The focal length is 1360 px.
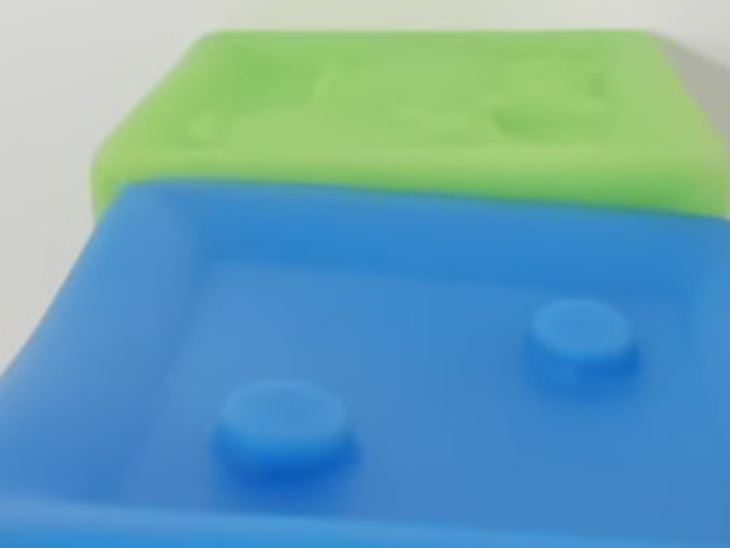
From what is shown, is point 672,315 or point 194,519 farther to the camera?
point 672,315

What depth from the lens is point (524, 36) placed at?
15.2 centimetres

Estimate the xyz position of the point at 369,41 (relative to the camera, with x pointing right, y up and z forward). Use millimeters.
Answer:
(0, 26, 151)

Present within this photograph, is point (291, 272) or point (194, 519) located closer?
point (194, 519)

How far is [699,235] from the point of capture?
10.8 centimetres

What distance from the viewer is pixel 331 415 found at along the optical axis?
0.270ft

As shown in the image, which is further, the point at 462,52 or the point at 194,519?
the point at 462,52

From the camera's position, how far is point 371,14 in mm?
156

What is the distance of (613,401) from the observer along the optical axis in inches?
3.56

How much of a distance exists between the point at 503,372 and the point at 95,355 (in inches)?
1.06

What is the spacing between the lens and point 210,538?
0.074 m

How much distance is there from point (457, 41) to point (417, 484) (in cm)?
7.9

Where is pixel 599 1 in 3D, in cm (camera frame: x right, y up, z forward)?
(2.7, 3.1, 15.3)

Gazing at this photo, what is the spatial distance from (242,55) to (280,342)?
59 millimetres

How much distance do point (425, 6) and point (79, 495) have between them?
0.298ft

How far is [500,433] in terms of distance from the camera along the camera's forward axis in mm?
86

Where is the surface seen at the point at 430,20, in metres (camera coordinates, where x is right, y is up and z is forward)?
(0.008, 0.029, 0.155)

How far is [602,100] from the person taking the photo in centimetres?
12.8

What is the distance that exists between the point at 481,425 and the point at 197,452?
0.018m

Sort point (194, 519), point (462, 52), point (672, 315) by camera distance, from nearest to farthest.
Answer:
point (194, 519) < point (672, 315) < point (462, 52)

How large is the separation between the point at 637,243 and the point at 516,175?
0.039 feet

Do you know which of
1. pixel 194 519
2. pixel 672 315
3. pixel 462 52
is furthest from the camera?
pixel 462 52

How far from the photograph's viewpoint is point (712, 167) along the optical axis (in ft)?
0.364
